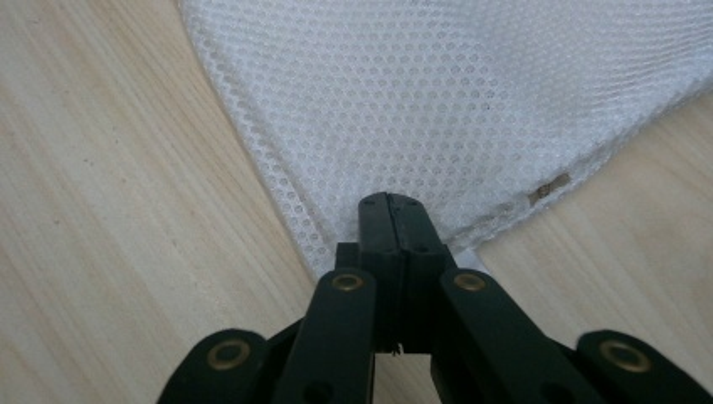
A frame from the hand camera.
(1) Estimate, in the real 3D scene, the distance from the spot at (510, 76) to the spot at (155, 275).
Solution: 0.130 metres
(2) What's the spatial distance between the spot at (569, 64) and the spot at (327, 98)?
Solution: 0.082 metres
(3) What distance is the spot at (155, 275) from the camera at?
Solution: 0.114 metres
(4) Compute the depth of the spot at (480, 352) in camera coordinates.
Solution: 0.051 metres
